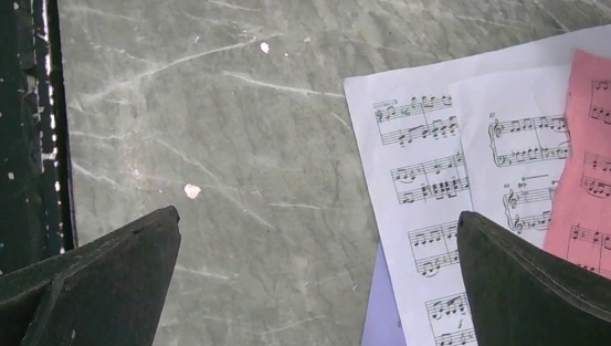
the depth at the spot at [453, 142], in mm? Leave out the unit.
304
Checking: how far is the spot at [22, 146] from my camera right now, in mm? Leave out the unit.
312
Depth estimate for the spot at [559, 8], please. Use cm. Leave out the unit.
32.6
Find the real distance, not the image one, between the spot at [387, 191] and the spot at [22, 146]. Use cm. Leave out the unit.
23.2
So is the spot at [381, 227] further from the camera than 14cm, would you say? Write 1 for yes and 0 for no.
1
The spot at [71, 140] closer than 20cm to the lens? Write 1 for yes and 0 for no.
0
